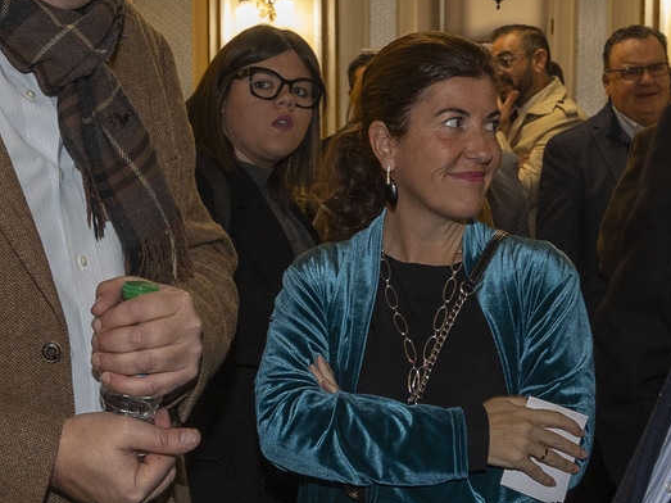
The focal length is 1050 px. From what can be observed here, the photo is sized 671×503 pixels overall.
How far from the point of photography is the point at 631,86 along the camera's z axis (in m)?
4.44

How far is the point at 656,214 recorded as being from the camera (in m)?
2.07

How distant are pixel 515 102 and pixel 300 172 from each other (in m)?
2.43

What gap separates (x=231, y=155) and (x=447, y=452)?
4.23 ft

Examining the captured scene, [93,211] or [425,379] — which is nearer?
[93,211]

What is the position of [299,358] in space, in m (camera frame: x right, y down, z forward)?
(-0.07, 0.21, 2.11)

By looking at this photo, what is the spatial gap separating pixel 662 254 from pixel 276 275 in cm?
105

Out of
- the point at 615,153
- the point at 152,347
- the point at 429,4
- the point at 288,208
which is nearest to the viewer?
the point at 152,347

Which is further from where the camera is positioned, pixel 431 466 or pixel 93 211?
pixel 431 466

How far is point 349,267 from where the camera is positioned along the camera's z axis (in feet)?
7.15

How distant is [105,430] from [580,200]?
3.26m

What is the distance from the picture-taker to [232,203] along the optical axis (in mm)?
2830

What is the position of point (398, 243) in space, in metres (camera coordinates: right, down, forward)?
(0.13, -0.02, 2.25)

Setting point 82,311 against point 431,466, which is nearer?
point 82,311

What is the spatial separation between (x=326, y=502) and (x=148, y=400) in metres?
0.89

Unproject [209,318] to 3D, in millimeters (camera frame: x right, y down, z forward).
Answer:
(-184, 97, 1566)

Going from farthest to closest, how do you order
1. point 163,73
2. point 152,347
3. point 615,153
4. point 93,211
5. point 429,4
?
point 429,4 > point 615,153 > point 163,73 > point 93,211 > point 152,347

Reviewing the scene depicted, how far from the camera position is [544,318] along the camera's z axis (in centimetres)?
206

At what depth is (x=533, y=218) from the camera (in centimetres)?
475

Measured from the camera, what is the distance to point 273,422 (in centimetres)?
203

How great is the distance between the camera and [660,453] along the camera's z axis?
145cm

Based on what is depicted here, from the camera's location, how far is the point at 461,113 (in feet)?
7.34

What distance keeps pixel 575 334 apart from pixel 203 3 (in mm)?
7195
